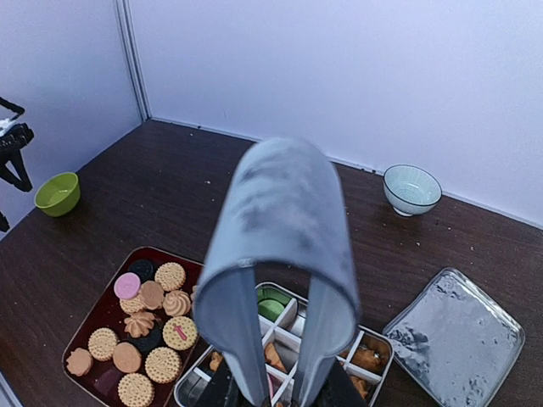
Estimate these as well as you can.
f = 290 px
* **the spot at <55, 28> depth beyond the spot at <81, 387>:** 0.209 m
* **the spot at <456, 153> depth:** 0.500 m
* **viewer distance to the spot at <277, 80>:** 0.585 m
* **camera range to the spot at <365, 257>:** 0.432 m
